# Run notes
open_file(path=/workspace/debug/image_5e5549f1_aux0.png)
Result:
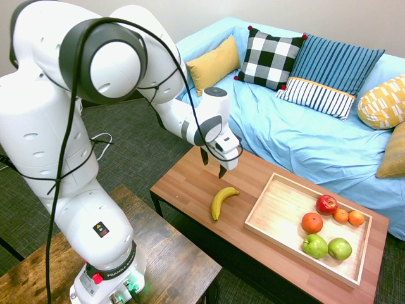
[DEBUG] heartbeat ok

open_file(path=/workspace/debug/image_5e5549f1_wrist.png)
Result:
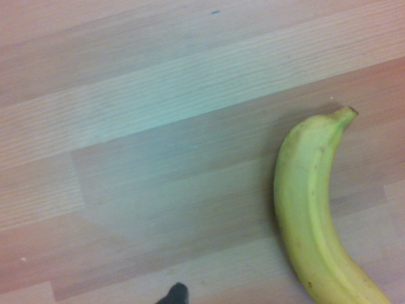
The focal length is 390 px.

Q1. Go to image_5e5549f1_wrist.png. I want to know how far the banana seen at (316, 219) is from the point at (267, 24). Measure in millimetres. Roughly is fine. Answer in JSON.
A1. {"value_mm": 130}

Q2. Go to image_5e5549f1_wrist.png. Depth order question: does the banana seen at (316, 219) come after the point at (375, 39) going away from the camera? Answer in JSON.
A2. {"value": false}

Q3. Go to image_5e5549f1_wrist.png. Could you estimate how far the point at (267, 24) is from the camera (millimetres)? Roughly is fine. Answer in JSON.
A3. {"value_mm": 260}

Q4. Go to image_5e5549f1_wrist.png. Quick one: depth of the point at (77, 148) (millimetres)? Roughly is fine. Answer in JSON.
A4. {"value_mm": 256}

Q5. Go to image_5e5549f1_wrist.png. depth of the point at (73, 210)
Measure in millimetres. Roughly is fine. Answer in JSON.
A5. {"value_mm": 255}

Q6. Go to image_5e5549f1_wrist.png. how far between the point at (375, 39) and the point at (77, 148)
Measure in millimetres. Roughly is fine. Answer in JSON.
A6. {"value_mm": 209}

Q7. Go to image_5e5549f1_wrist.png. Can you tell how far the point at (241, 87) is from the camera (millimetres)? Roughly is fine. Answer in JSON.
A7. {"value_mm": 260}

